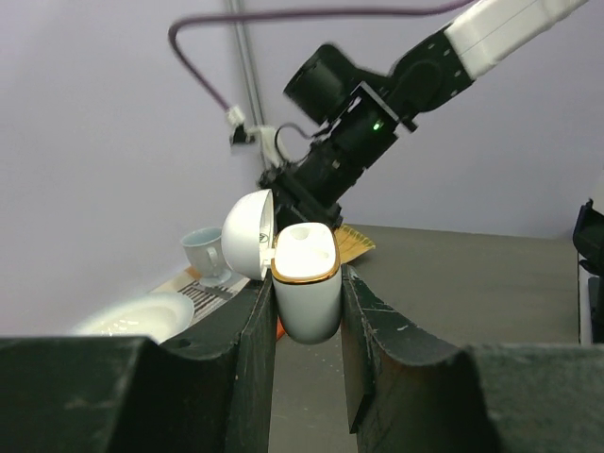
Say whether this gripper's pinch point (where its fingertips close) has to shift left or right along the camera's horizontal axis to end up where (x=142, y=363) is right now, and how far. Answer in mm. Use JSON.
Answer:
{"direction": "left", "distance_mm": 17}

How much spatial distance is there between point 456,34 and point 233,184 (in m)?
0.71

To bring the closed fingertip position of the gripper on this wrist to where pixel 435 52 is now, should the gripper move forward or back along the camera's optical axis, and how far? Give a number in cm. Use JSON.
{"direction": "forward", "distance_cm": 18.2}

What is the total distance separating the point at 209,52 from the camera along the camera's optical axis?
857mm

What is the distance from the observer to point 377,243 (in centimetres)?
76.6

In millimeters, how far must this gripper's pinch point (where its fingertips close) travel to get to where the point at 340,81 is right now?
254

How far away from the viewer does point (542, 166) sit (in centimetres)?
68.3

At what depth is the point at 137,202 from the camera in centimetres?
74.1

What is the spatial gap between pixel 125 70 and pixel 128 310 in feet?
1.48

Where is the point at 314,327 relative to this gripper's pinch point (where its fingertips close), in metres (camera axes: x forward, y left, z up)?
(-0.031, -0.002, -0.013)

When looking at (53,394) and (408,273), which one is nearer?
(53,394)

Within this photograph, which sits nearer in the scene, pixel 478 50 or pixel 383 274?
pixel 478 50

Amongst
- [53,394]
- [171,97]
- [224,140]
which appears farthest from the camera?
[224,140]

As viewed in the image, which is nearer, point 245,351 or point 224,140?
point 245,351

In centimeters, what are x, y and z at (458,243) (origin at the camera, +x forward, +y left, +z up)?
(71.1, -29.3, -3.1)

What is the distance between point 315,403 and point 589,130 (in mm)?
635

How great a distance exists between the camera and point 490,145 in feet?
2.35

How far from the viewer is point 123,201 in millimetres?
716

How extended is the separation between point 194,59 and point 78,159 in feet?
1.15

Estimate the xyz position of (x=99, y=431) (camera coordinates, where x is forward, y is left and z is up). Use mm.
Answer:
(30, 17, -17)

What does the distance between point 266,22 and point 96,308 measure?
28.86 inches

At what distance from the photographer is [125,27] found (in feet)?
2.26

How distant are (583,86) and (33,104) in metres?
0.90

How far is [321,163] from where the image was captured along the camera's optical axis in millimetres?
382

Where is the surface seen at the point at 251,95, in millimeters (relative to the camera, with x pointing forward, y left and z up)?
(964, 145, 344)

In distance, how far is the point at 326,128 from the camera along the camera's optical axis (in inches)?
15.02

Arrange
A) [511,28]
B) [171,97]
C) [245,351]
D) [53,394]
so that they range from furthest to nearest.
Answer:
[171,97] > [511,28] > [245,351] > [53,394]
